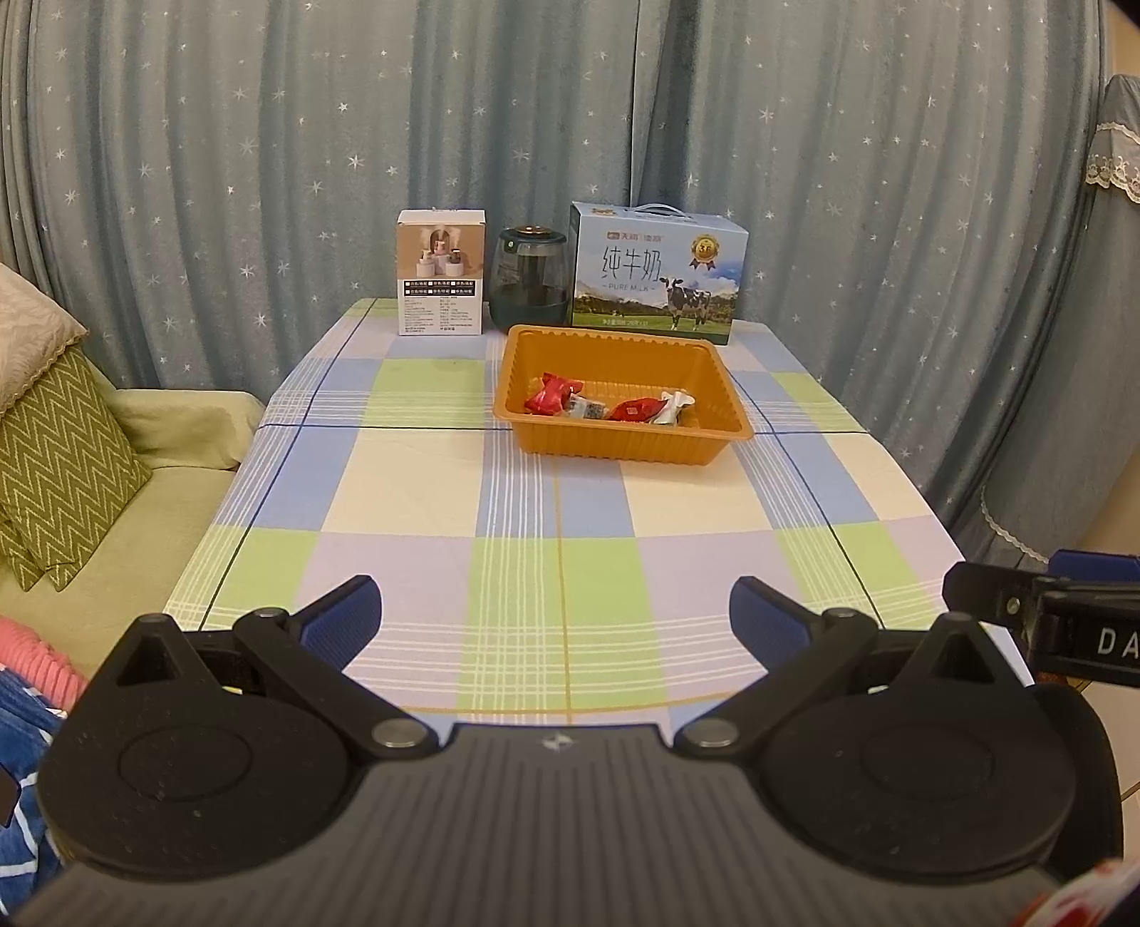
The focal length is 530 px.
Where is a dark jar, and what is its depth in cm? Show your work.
Pixel: (529, 278)
Edges: (491, 278), (567, 278)
Apparent size = 567 - 491 = 76 px
Real size ≈ 11.8 cm
Distance = focal length * real size / apparent size = 530 * 11.8 / 76 = 82.3 cm
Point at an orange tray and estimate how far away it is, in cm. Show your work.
Pixel: (620, 442)
Edges: (496, 386), (741, 406)
Apparent size = sqrt((741 - 496)^2 + (406 - 386)^2) = 246 px
Real size ≈ 27.6 cm
Distance = focal length * real size / apparent size = 530 * 27.6 / 246 = 59.5 cm
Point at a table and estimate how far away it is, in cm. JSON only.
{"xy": [428, 492], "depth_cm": 52.1}
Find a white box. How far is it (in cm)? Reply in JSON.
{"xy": [442, 282], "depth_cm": 77.4}
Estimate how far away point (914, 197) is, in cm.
91.9
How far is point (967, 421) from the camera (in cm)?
122.5
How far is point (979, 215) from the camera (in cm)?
88.9
